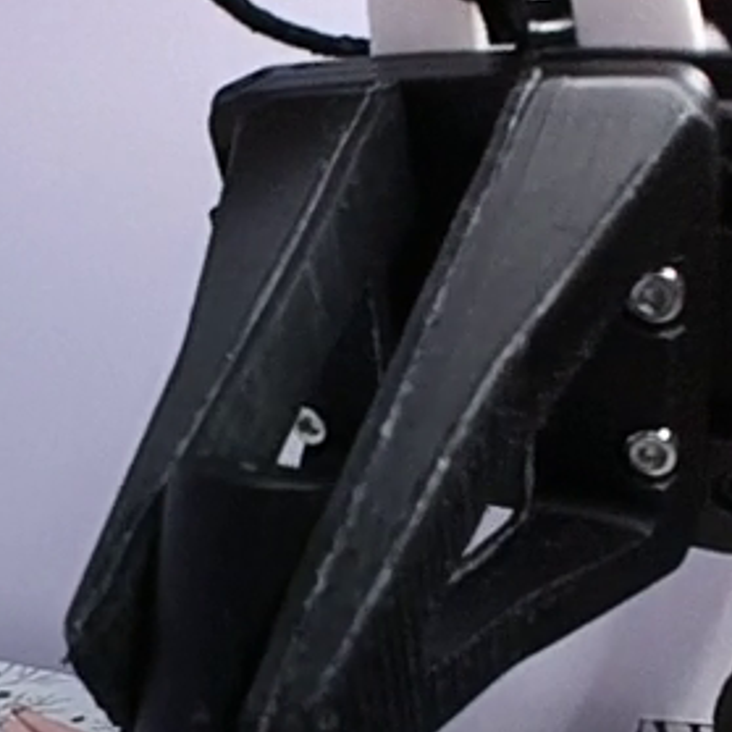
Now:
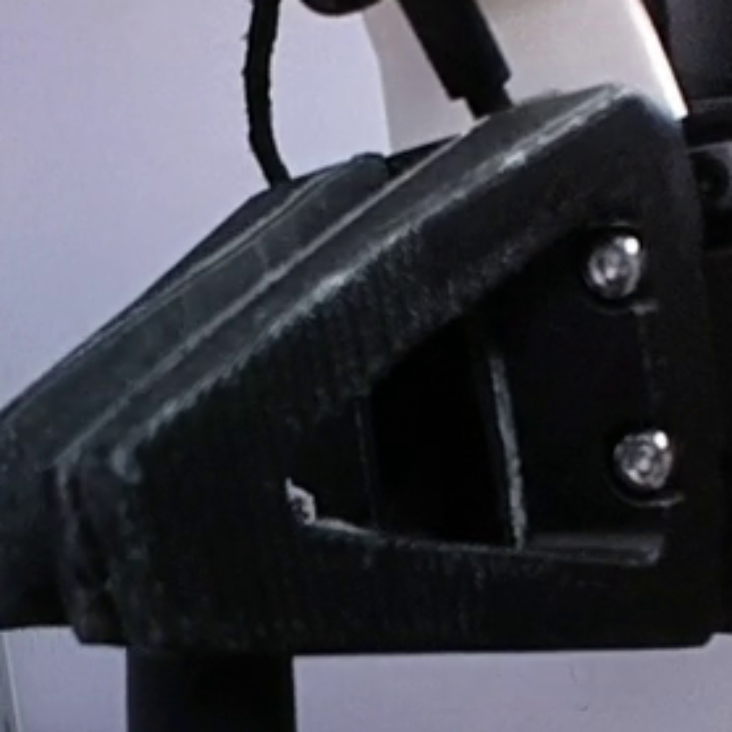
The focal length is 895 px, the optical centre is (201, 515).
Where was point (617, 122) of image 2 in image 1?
moved
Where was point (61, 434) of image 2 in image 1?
moved
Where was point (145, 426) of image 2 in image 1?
moved
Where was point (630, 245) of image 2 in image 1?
moved
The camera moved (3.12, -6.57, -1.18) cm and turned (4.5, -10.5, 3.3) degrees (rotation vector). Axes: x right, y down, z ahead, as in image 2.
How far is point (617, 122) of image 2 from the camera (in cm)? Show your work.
Match in image 1: it moved, so can't triangulate
Depth ≈ 7.6 cm
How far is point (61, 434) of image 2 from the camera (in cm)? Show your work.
Match in image 1: it moved, so can't triangulate
Depth ≈ 7.6 cm
